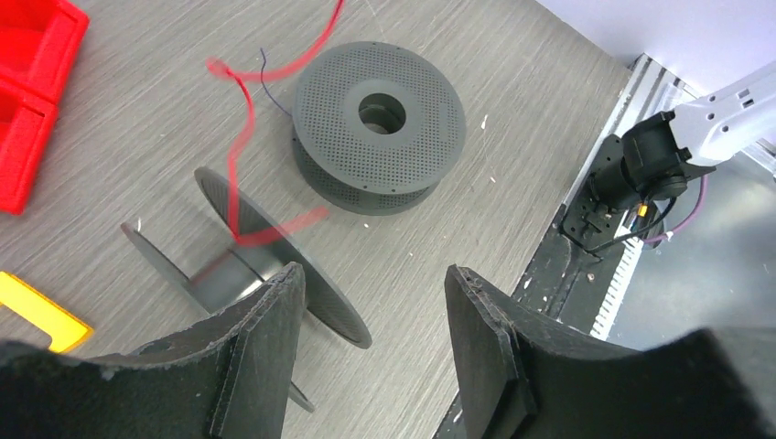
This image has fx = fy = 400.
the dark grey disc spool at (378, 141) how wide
193 mm
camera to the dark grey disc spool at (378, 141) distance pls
429 mm
